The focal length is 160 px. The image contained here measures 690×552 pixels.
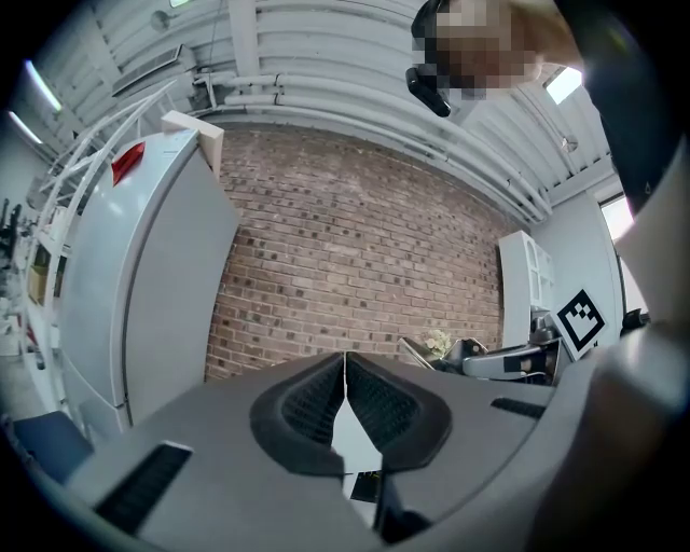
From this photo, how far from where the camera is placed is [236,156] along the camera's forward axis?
100.7cm

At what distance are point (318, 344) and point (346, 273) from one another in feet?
1.455

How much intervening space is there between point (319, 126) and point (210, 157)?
49.96 inches

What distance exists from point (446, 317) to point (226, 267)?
1501mm

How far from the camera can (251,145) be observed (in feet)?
3.468

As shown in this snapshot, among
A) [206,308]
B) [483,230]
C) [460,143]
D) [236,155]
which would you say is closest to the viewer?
[206,308]

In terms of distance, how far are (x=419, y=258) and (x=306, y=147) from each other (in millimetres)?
1279

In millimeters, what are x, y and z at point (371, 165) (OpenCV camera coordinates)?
(226, -912, 1224)

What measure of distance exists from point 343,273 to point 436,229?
86.8 cm

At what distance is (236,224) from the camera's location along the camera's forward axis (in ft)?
2.658

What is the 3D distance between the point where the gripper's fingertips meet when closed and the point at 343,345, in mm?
854

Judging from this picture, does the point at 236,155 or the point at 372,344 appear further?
the point at 236,155

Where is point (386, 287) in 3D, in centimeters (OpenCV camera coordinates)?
(26.4, 9.0, 101.0)

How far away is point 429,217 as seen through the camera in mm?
1218

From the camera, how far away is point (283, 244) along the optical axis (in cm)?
93.9

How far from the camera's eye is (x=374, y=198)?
1143mm

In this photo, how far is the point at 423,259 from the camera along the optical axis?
1115 millimetres

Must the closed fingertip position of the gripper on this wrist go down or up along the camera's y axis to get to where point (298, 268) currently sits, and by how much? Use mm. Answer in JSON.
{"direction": "up", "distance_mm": 77}

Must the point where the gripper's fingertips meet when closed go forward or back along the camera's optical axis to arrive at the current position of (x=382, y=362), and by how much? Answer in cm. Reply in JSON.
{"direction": "back", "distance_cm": 2.0}

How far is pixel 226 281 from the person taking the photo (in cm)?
82.7

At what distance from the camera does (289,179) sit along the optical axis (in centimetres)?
104.4

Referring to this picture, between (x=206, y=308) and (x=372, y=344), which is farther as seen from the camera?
(x=372, y=344)

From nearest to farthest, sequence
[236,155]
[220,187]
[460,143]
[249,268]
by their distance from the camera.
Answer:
[220,187] < [249,268] < [236,155] < [460,143]

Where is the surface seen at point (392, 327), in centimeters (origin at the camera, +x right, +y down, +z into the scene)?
(30.0, 33.8, 96.4)

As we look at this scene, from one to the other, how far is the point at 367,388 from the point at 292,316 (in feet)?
2.811

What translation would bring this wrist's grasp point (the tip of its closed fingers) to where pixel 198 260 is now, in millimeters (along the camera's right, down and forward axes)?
(-624, -107, 444)

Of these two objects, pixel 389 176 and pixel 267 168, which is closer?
pixel 267 168
